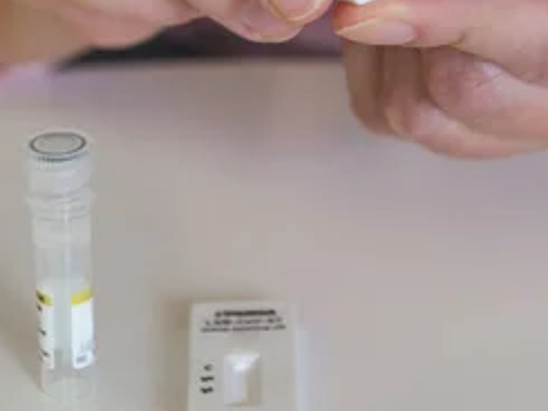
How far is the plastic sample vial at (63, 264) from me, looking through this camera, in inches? 15.7 in
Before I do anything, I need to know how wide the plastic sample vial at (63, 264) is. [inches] 0.4 in
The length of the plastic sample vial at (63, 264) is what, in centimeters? 5.1 cm
